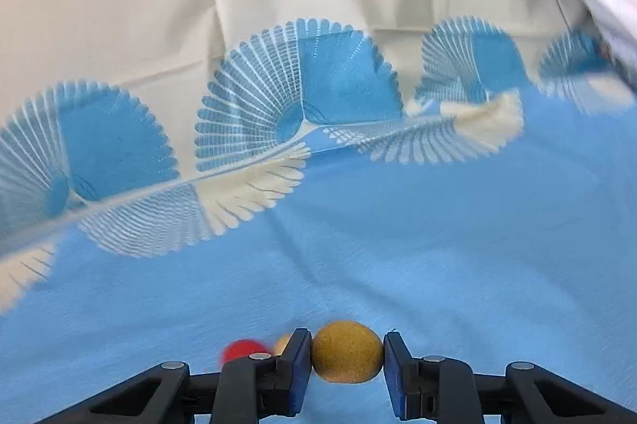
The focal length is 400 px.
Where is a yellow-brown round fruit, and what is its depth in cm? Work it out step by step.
Pixel: (345, 350)
Edge pixels: (347, 320), (347, 383)
Span in pixels = 383 - 320 = 63 px
True span ≈ 2.1 cm
Depth = focal length * true span / span in pixels = 400 * 2.1 / 63 = 13.3 cm
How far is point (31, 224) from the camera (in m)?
0.37
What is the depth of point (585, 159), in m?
0.37
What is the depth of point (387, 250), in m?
0.29
